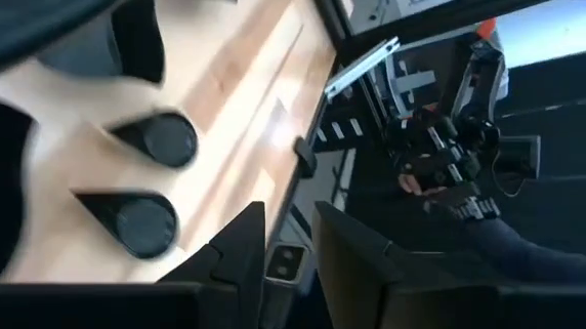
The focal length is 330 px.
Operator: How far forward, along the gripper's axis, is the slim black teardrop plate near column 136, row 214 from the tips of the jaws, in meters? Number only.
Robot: 0.114
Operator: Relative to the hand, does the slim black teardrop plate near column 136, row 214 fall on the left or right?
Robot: left
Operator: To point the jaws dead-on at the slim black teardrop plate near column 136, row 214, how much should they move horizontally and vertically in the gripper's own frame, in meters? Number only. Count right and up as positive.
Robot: (-0.100, -0.062)
